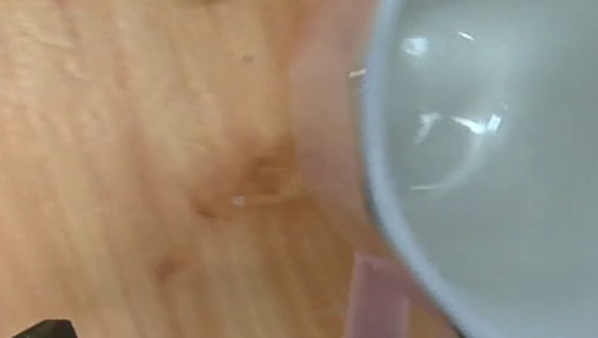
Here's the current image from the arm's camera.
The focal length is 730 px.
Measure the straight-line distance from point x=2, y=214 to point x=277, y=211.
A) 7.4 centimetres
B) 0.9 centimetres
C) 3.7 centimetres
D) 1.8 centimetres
A)
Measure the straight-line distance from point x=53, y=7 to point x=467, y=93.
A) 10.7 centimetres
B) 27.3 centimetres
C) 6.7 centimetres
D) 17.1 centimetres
A)
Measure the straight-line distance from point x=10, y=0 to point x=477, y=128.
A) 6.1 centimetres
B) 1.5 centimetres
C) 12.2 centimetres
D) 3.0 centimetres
C)
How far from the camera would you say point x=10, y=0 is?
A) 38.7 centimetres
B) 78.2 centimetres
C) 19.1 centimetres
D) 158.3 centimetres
C)
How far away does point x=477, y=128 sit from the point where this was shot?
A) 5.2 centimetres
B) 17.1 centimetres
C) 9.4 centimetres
B)
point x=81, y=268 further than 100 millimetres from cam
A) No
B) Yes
B)
